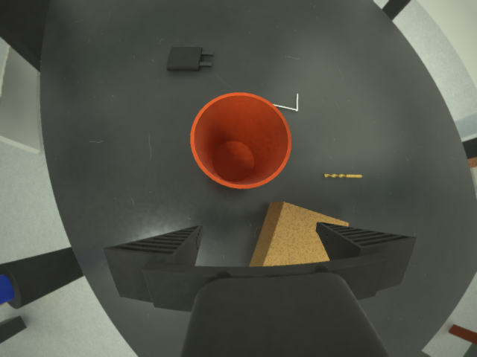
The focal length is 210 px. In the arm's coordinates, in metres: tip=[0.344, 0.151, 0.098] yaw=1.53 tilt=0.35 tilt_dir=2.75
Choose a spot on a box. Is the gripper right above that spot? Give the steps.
Box: pixel (291, 236)
Where the gripper would land: (238, 216)
Error right in the picture ≈ 0.047 m
Error up in the picture ≈ -0.019 m
Picture right, in the arm's axes = (cos(yaw), sin(yaw)) = (cos(1.53), sin(1.53)) = (0.041, 0.999)
Picture up, in the arm's axes = (-sin(yaw), cos(yaw)) = (-0.999, 0.041)
Move = error right × picture right + error up × picture up = 0.047 × (0.041, 0.999) + (-0.019) × (-0.999, 0.041) = (0.021, 0.046) m
Goal = tip + move = (0.344, 0.151) + (0.021, 0.046) = (0.365, 0.197) m
Length of the move = √(0.021² + 0.046²) = 0.051 m
Lined up (within 0.02 m)? 0.051 ≥ 0.02, so no
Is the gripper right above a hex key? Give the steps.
Hex key: pixel (290, 108)
Where the gripper would land: (238, 216)
Error right in the picture ≈ 0.074 m
Error up in the picture ≈ 0.146 m
Picture right, in the arm's axes = (cos(yaw), sin(yaw)) = (cos(1.53), sin(1.53)) = (0.041, 0.999)
Picture up, in the arm's axes = (-sin(yaw), cos(yaw)) = (-0.999, 0.041)
Move = error right × picture right + error up × picture up = 0.074 × (0.041, 0.999) + 0.146 × (-0.999, 0.041) = (-0.143, 0.080) m
Goal = tip + move = (0.344, 0.151) + (-0.143, 0.080) = (0.201, 0.231) m
Length of the move = √((-0.143)² + 0.080²) = 0.164 m
Lined up (within 0.02 m)? 0.164 ≥ 0.02, so no
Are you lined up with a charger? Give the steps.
Charger: pixel (187, 59)
Where the gripper would land: (238, 216)
Error right in the picture ≈ -0.073 m
Error up in the picture ≈ 0.218 m
Picture right, in the arm's axes = (cos(yaw), sin(yaw)) = (cos(1.53), sin(1.53)) = (0.041, 0.999)
Picture up, in the arm's axes = (-sin(yaw), cos(yaw)) = (-0.999, 0.041)
Move = error right × picture right + error up × picture up = -0.073 × (0.041, 0.999) + 0.218 × (-0.999, 0.041) = (-0.221, -0.064) m
Goal = tip + move = (0.344, 0.151) + (-0.221, -0.064) = (0.123, 0.087) m
Length of the move = √((-0.221)² + (-0.064)²) = 0.230 m
Lined up (within 0.02 m)? 0.230 ≥ 0.02, so no
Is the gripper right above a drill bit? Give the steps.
Drill bit: pixel (343, 175)
Where the gripper would land: (238, 216)
Error right in the picture ≈ 0.149 m
Error up in the picture ≈ 0.051 m
Picture right, in the arm's axes = (cos(yaw), sin(yaw)) = (cos(1.53), sin(1.53)) = (0.041, 0.999)
Picture up, in the arm's axes = (-sin(yaw), cos(yaw)) = (-0.999, 0.041)
Move = error right × picture right + error up × picture up = 0.149 × (0.041, 0.999) + 0.051 × (-0.999, 0.041) = (-0.045, 0.151) m
Goal = tip + move = (0.344, 0.151) + (-0.045, 0.151) = (0.299, 0.302) m
Length of the move = √((-0.045)² + 0.151²) = 0.158 m
Lined up (within 0.02 m)? 0.158 ≥ 0.02, so no
